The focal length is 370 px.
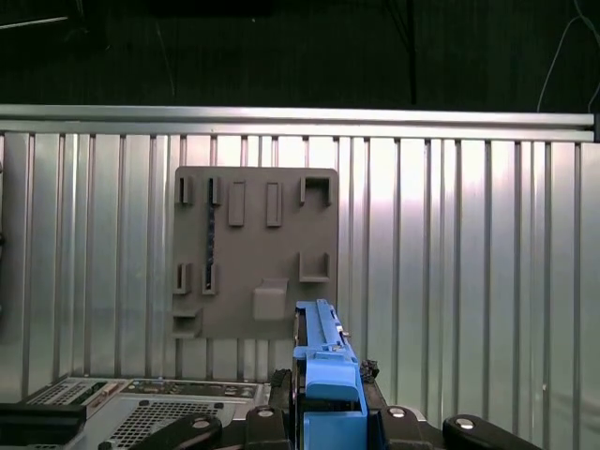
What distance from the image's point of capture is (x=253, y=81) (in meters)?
1.251

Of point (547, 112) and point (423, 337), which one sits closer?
point (423, 337)

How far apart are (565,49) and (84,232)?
1.559 m

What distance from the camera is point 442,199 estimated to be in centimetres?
47.8

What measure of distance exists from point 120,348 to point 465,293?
44.9 centimetres

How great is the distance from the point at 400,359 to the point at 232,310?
223mm

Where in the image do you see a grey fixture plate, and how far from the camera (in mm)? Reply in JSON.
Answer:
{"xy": [254, 244], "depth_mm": 463}

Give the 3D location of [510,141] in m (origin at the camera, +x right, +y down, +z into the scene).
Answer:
(0.275, -0.114, 0.479)

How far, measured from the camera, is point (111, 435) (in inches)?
13.19

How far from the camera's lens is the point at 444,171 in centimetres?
47.8

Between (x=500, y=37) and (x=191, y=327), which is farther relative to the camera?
(x=500, y=37)

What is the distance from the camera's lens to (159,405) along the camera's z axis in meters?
0.394

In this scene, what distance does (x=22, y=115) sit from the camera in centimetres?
47.3

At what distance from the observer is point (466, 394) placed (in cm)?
47.4

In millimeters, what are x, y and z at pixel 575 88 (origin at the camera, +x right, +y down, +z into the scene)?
(945, -481, 1259)

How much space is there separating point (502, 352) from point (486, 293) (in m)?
0.079

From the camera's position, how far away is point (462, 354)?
0.475 m

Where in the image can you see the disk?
(319, 338)

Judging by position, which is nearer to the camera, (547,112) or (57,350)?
(57,350)
